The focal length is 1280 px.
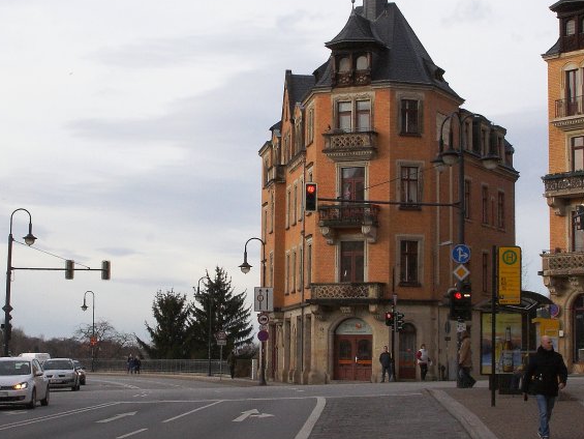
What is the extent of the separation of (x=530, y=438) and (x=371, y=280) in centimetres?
4688

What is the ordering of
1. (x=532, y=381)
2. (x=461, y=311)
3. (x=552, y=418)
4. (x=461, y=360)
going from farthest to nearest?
(x=461, y=360)
(x=461, y=311)
(x=552, y=418)
(x=532, y=381)

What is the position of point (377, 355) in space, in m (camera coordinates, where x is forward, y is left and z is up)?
(66.63, -4.45, -7.05)

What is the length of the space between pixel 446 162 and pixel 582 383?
11.2 metres

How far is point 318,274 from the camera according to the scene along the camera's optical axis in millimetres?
68724

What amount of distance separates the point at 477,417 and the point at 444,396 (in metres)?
7.31

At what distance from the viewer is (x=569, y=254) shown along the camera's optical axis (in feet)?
201

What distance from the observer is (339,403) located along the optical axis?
1275 inches

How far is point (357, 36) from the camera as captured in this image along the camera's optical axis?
226 ft

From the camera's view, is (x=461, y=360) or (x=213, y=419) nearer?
(x=213, y=419)

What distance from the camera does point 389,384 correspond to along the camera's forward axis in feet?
164

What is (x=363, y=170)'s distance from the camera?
68270 millimetres

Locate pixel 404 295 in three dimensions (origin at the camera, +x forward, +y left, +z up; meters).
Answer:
(66.96, -5.89, -3.96)

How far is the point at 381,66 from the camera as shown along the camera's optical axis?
227 feet

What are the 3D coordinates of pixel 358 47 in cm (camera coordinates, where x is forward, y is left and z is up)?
(6902, -359, 934)

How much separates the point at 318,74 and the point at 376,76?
549cm

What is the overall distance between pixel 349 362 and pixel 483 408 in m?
40.3

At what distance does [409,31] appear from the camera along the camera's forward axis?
239 ft

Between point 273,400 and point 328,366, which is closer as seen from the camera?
point 273,400

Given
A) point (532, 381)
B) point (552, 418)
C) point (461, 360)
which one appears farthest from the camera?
point (461, 360)

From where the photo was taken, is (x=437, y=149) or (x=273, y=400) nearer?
(x=273, y=400)

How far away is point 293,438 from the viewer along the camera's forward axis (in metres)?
22.6

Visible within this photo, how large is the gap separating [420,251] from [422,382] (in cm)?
1320
